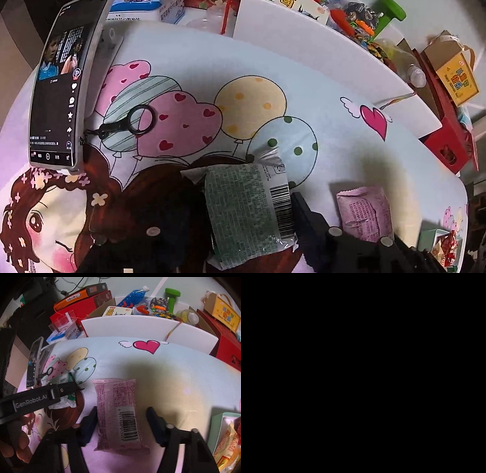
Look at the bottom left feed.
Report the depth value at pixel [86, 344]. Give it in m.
Approximately 0.205 metres
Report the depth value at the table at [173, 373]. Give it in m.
Approximately 0.139 metres
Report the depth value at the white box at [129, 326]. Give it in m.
Approximately 0.203 metres
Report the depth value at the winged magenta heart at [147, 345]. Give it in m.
Approximately 0.173 metres
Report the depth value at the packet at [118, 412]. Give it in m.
Approximately 0.094 metres
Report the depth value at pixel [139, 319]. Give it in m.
Approximately 0.179 metres
